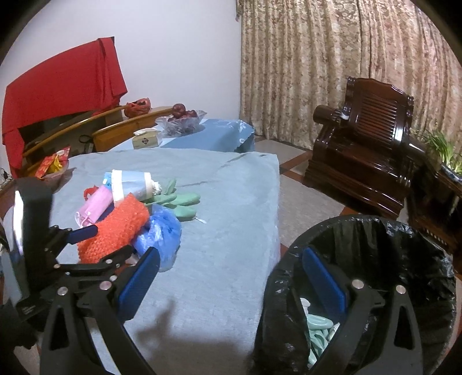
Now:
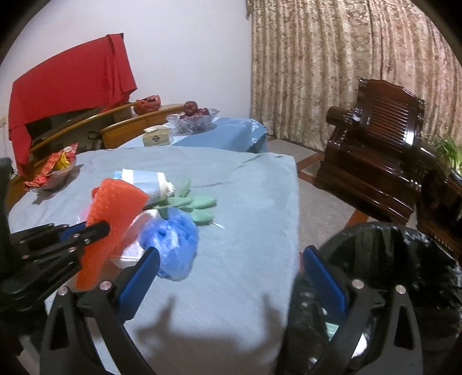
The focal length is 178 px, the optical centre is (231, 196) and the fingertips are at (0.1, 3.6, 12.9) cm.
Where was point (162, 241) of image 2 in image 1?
[146, 234]
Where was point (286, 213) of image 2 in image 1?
[265, 208]
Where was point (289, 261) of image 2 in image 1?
[266, 252]
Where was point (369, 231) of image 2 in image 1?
[348, 223]
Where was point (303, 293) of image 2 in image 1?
[278, 281]
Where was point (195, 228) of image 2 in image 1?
[178, 223]
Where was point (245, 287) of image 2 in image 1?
[224, 276]
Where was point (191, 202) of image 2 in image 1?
[173, 198]
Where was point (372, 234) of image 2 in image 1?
[352, 226]
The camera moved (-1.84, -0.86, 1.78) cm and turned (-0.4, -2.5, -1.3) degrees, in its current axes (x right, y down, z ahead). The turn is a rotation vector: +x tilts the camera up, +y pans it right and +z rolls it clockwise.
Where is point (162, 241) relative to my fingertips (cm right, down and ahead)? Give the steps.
Same point in image 1: (146, 234)
Lens distortion: significant, but it mostly cancels in the depth
Corrected for the turn = (146, 234) rotated by (0.4, 2.5, 1.3) degrees = (155, 230)
Shift in y = 230 - 241 = -11 px
Pixels from centre = 230 - 196 = 34 px
Depth = (focal length · move down - pixels from centre · move ahead) / shift = (178 · (-0.86) - 34 · 1.78) / (-11) = (-153.08 - 60.52) / (-11) = -213.6 / (-11) = 19.4 cm
Right of the camera ≈ -8.2 cm
Down from the camera ≈ 5.4 cm
From the fingertips = (right, down, depth) - fingertips = (-8.2, 5.4, 19.4) - (0.1, 3.6, 12.9) = (-8.3, 1.8, 6.5) cm
Would closing now pinch that exact spot? no
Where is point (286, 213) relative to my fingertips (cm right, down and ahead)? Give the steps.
Same point in image 1: (265, 208)
Lens distortion: too large to triangulate
Estimated depth ≈ 28.0 cm
Right of the camera ≈ 9.0 cm
Down from the camera ≈ 2.8 cm
From the fingertips = (right, down, depth) - fingertips = (9.0, 2.8, 28.0) - (0.1, 3.6, 12.9) = (8.9, -0.8, 15.1) cm
Would closing now pinch that exact spot? no
